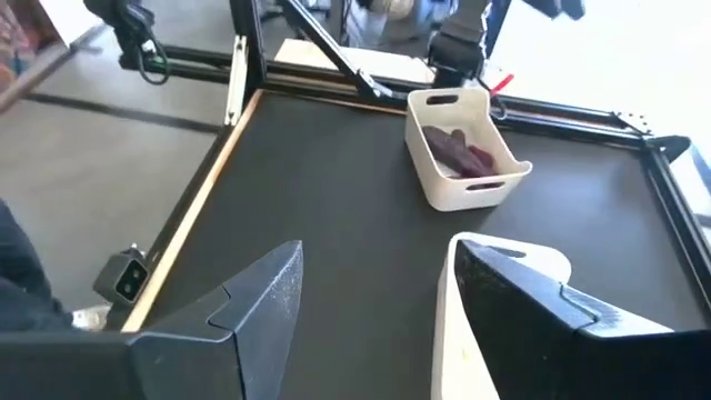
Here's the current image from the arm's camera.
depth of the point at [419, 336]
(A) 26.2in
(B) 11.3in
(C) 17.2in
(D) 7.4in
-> C
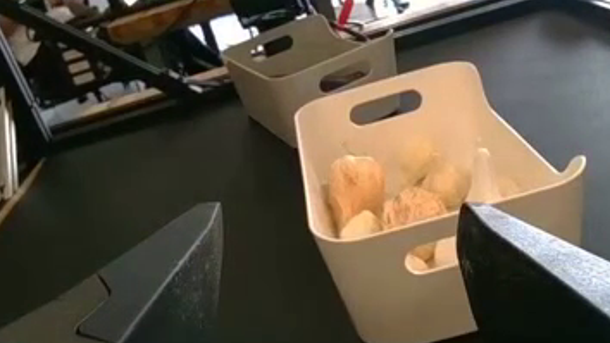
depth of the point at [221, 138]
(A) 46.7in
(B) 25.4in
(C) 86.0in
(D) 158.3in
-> B
